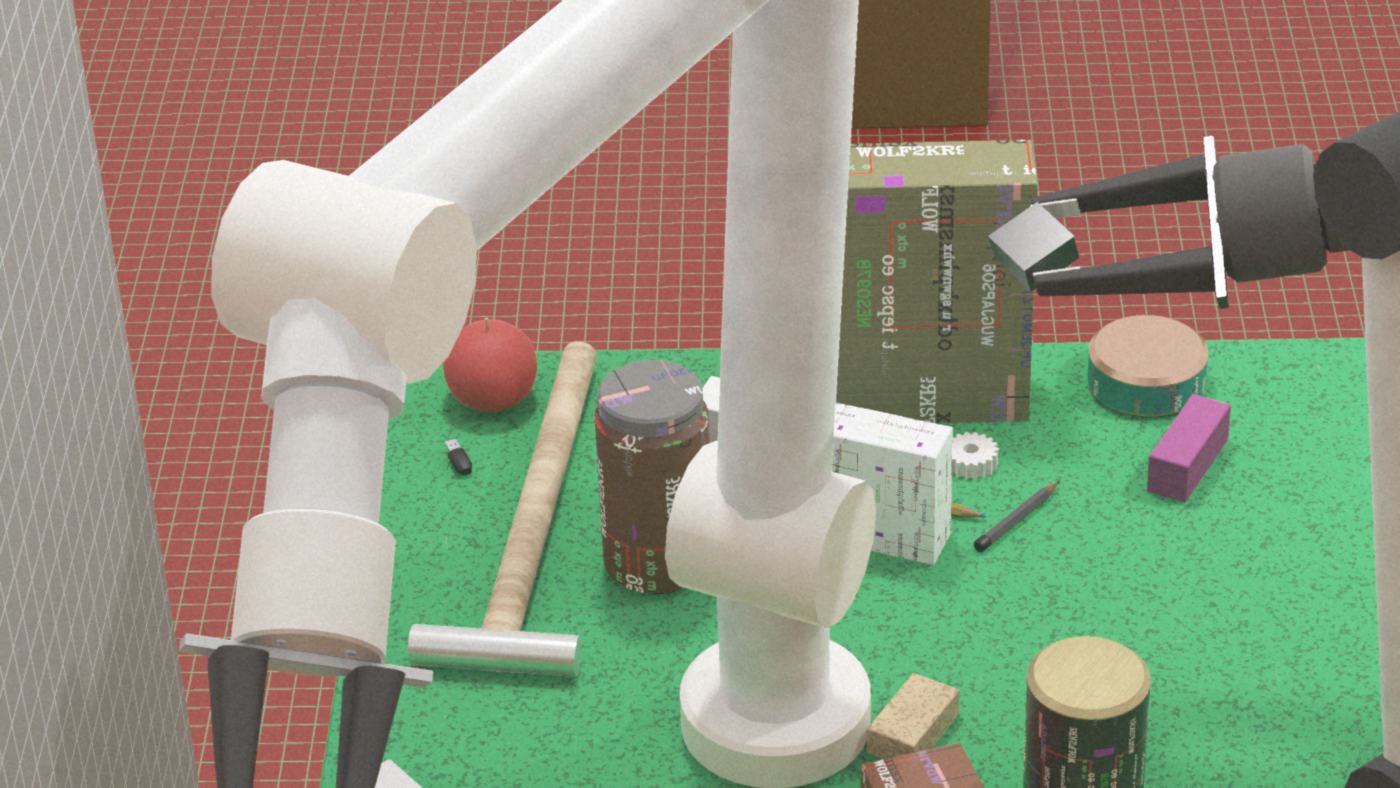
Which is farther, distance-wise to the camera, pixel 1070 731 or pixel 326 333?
pixel 1070 731

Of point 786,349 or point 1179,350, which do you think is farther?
point 1179,350

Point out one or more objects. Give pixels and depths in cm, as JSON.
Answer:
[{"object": "jar", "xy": [644, 464], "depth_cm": 221.5}, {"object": "block", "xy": [1188, 448], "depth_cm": 234.5}]

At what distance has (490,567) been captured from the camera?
2.316m

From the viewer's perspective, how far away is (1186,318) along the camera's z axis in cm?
377.8

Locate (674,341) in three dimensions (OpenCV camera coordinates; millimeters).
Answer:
(-28, -58, 3773)

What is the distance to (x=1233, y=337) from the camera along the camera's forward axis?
3.747m

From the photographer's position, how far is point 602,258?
3908 mm

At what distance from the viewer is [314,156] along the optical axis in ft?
13.458

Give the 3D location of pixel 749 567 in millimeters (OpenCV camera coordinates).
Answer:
(30, 104, 2044)

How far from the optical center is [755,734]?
2122mm

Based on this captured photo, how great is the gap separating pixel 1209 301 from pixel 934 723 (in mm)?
1735

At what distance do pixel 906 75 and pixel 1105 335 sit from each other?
1.650 meters

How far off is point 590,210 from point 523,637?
181.2 cm

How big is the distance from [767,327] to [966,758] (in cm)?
32.0

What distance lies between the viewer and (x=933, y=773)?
2096mm

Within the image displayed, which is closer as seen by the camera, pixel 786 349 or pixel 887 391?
pixel 786 349

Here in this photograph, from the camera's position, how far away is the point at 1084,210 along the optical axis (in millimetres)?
2086
